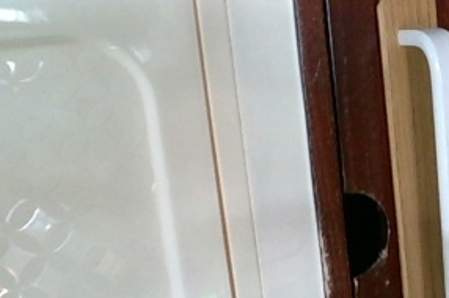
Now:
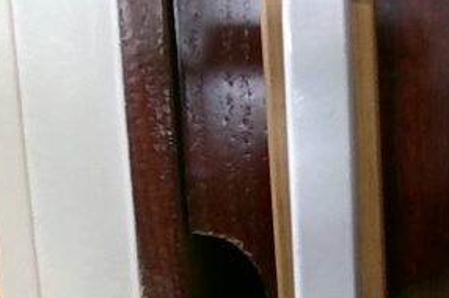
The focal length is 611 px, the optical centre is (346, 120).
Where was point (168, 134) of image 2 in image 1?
[333, 133]
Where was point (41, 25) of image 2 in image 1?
[252, 74]
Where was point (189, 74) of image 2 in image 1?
[342, 97]
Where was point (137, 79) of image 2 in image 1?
[314, 102]
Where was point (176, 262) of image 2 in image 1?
[339, 212]
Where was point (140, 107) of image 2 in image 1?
[317, 119]
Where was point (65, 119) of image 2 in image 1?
[268, 133]
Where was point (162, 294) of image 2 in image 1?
[332, 233]
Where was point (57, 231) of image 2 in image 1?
[264, 206]
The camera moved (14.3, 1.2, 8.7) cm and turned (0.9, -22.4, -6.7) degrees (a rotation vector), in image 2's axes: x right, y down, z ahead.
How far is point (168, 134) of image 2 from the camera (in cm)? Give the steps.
In image 1: (333, 133)
Lens distortion: small
Without the rotation = (333, 133) rotated by (-0.9, 22.4, 6.7) degrees = (580, 157)
Shift in x = 580 - 168 = 412 px
Pixels from centre = 580 - 346 = 234 px
Depth = (focal length * move right - pixels from centre * move ahead) / shift = (611 * 14.3 - 234 * 8.7) / 412 = (8737.3 - 2035.8) / 412 = 6701.5 / 412 = 16.3 cm
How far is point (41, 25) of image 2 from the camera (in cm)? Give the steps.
In image 1: (252, 74)
Lens distortion: small
Without the rotation = (252, 74) rotated by (-0.9, 22.4, 6.7) degrees = (499, 86)
Shift in x = 499 - 41 = 458 px
Pixels from centre = 499 - 346 = 153 px
Depth = (focal length * move right - pixels from centre * move ahead) / shift = (611 * 14.3 - 153 * 8.7) / 458 = (8737.3 - 1331.1) / 458 = 7406.2 / 458 = 16.2 cm
